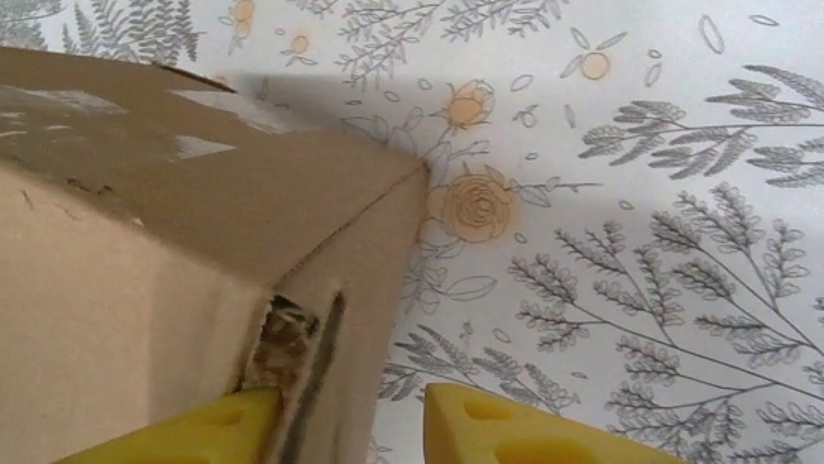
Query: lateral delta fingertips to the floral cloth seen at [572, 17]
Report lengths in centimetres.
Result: right by 7.9 centimetres
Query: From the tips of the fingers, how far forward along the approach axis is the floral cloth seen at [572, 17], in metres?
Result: around 0.143 metres
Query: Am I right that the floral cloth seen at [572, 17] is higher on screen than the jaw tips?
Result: yes
